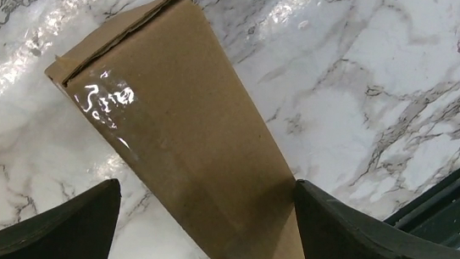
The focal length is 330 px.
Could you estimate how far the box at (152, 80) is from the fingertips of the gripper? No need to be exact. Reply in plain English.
Straight-line range from the fingertips to the box at (152, 80): 6 cm.

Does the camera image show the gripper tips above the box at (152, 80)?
No.

